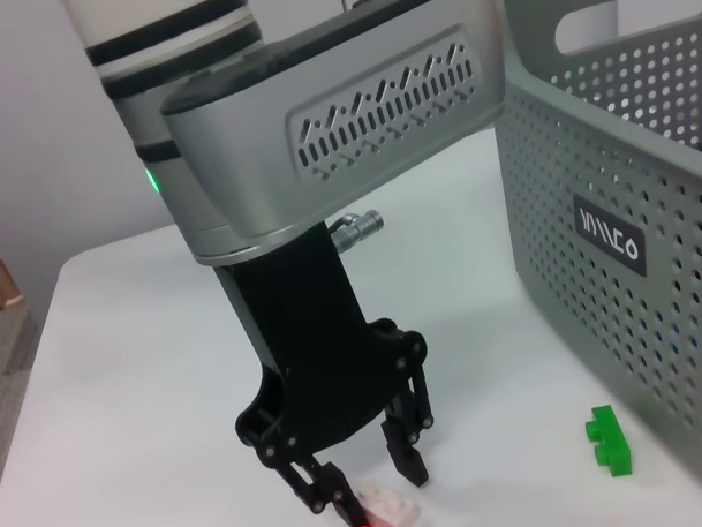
which farther the surface at (265, 394) vs the surface at (20, 437) ... the surface at (20, 437)
farther of the surface at (13, 178) and the surface at (367, 362) ... the surface at (13, 178)
farther item, the surface at (242, 330) vs the surface at (13, 67) ... the surface at (13, 67)
the surface at (611, 97) range from camera ... 0.463m
line length the surface at (265, 394) to the surface at (242, 330) ... 0.219m
direct distance the surface at (611, 97)–the surface at (367, 362) ... 0.288m
